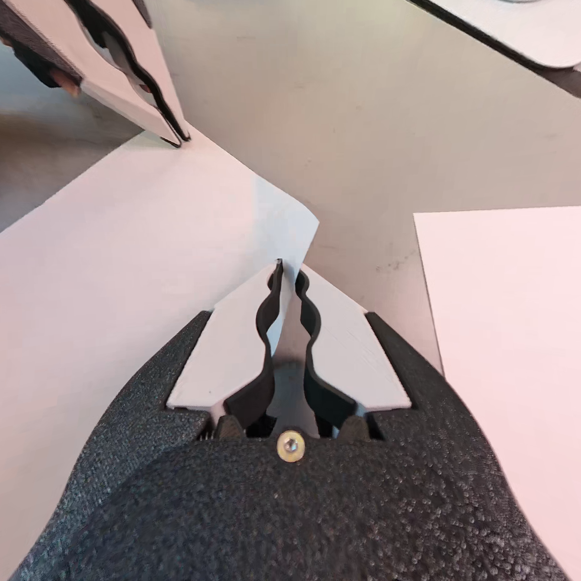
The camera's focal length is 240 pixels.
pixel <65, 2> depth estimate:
140 millimeters
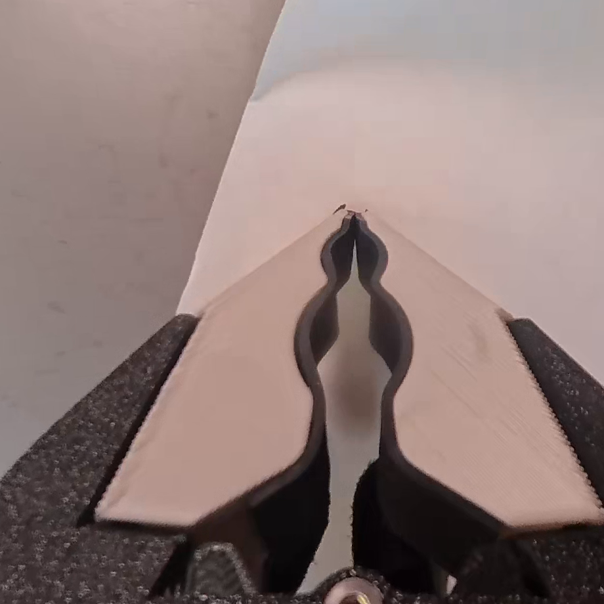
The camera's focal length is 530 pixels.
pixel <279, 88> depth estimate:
157 millimeters
